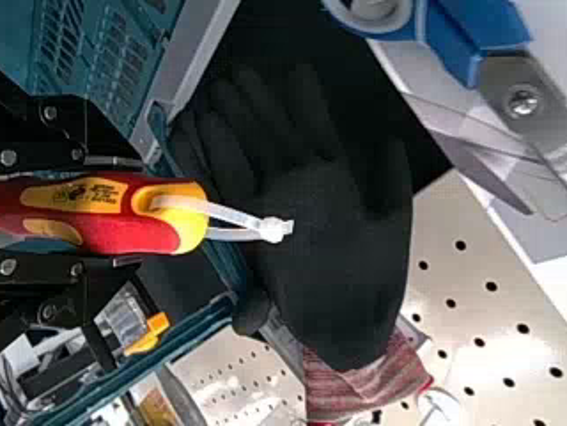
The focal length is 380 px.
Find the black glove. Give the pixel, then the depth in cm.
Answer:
(328, 231), 22.6 cm

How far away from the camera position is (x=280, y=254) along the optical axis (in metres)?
0.229

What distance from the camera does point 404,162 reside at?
0.767 feet

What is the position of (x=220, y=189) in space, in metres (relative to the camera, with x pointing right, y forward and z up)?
(-0.037, 0.226, 0.014)

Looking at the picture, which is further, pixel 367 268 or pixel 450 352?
pixel 450 352

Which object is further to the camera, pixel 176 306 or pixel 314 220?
pixel 176 306

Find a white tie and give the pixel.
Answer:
(231, 213)

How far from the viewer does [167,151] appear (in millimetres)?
227

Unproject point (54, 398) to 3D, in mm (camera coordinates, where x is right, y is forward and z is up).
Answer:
(-1099, 1863, -890)

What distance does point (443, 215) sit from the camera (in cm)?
22.9

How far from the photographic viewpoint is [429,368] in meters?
0.268

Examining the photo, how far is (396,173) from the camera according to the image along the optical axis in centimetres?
23.4

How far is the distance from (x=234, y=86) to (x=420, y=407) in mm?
263

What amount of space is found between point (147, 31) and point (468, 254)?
0.224 metres

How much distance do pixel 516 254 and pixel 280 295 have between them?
0.136 metres

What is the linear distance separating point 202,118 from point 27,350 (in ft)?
7.204

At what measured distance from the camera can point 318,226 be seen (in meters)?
0.225

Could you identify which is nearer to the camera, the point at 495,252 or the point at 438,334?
the point at 495,252

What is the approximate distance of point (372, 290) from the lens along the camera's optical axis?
0.226 m
